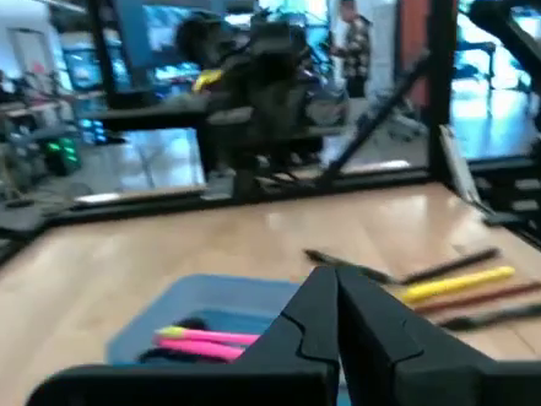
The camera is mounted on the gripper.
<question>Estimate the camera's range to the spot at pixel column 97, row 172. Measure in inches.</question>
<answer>Its depth is about 160.7 in.</answer>
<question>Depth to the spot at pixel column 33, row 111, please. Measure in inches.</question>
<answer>Roughly 167.1 in.</answer>
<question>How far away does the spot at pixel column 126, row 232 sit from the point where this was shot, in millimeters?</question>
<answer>Maybe 675 mm.</answer>
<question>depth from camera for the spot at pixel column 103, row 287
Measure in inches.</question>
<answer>Close to 20.1 in.</answer>
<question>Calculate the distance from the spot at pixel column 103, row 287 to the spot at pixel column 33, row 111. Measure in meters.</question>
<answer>Best guess: 4.483 m.</answer>
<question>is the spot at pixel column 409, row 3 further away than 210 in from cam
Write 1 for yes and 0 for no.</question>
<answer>0</answer>
